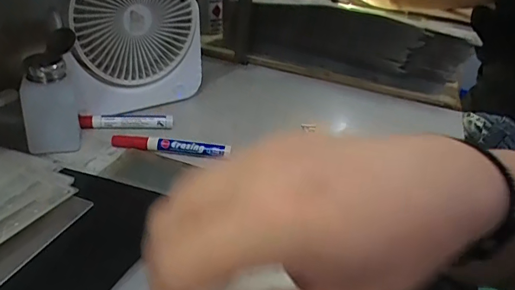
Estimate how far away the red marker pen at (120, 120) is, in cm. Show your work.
Edges: (78, 121), (173, 121)
Actual size parallel to the image plane: about 12.0 cm
Apparent size = 173 - 78 = 95 px
Focal length: about 430 px
Depth = focal length * actual size / apparent size = 430 * 12.0 / 95 = 54.3 cm
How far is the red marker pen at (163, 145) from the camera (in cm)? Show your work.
Edges: (111, 139), (229, 152)
Actual size parallel to the image plane: about 13.9 cm
Apparent size = sqrt((229 - 111)^2 + (152 - 139)^2) = 119 px
Depth = focal length * actual size / apparent size = 430 * 13.9 / 119 = 50.2 cm
